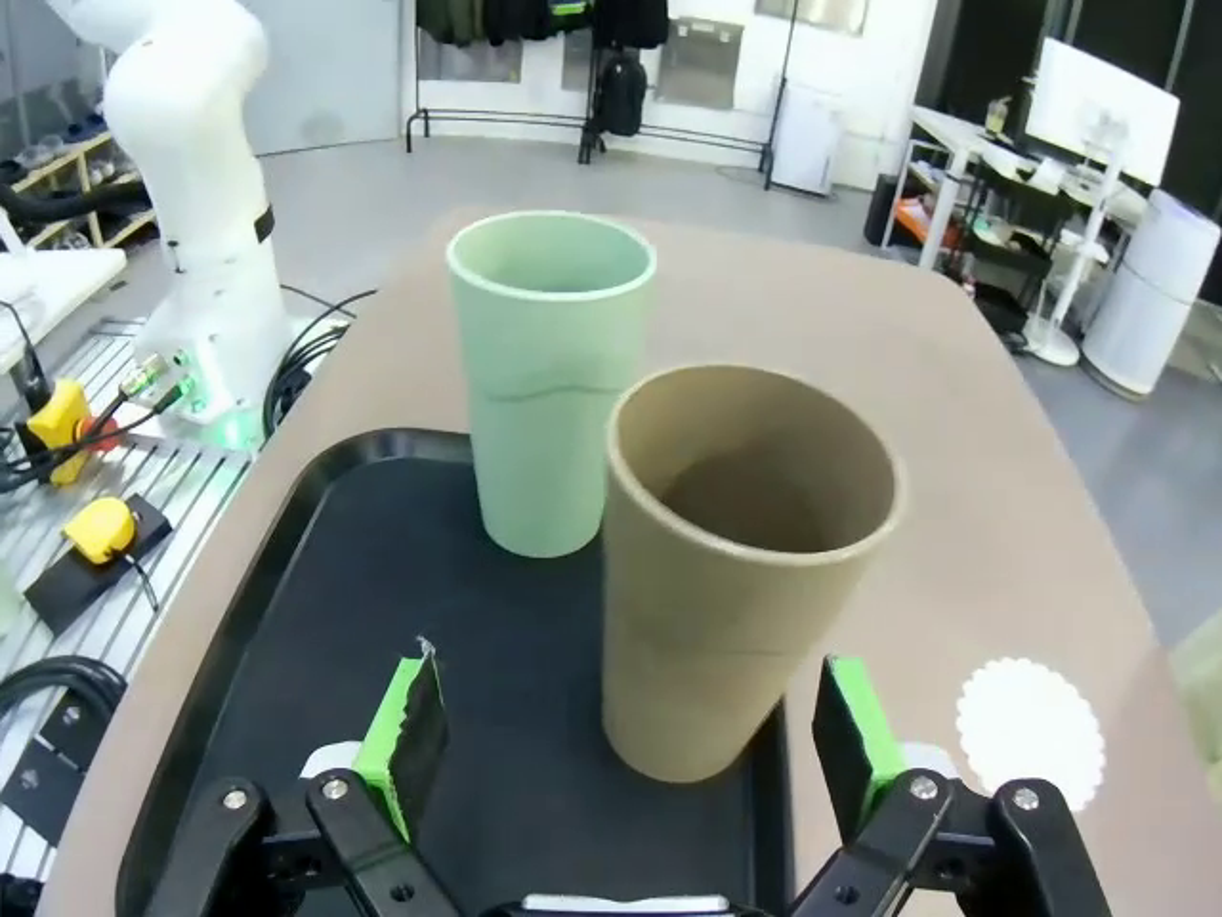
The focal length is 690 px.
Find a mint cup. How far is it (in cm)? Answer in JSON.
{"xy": [552, 384], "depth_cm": 27.0}
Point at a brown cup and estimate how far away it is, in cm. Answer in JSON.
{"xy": [743, 564], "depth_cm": 15.9}
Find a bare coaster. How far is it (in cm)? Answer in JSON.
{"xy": [1032, 730], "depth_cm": 29.8}
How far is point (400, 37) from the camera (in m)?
3.17
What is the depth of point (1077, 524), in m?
0.42
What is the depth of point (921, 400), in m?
0.51
